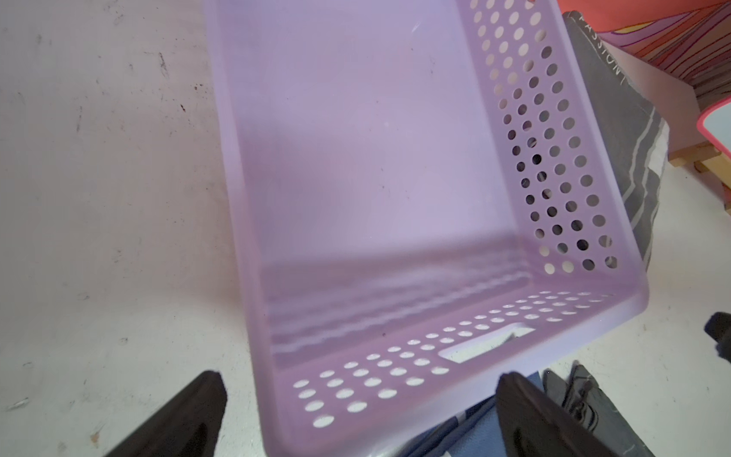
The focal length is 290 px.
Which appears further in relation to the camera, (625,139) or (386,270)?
(625,139)

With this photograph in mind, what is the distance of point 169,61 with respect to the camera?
0.181 metres

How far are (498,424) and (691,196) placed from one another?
483 millimetres

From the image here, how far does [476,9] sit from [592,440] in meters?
0.338

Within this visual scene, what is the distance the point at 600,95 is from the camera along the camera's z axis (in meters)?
0.360

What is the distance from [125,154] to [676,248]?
0.603 metres

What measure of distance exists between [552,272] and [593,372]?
4.41 inches

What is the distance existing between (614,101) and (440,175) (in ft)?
0.969

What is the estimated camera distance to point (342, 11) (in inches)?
9.53

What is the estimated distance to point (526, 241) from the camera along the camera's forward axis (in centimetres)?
27.3

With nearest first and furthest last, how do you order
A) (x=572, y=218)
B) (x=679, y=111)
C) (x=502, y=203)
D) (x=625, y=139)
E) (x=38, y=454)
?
(x=38, y=454) → (x=572, y=218) → (x=502, y=203) → (x=625, y=139) → (x=679, y=111)

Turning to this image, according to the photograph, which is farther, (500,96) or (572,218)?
(500,96)

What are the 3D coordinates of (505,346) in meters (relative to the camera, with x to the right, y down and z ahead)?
(0.080, 0.063, 0.167)

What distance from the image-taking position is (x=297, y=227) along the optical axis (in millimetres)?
194

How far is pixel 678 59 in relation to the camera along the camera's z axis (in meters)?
0.519

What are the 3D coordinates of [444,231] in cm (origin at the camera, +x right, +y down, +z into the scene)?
(6.6, 0.2, 24.2)

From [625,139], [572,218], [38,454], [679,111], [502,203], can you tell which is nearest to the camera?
[38,454]

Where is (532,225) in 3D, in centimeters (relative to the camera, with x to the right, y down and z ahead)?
(15.4, -0.3, 27.0)

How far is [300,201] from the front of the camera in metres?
0.198

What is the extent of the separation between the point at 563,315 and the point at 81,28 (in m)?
0.347

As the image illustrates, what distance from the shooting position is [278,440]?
10.2 centimetres

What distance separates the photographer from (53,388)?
134 millimetres

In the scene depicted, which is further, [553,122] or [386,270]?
[553,122]
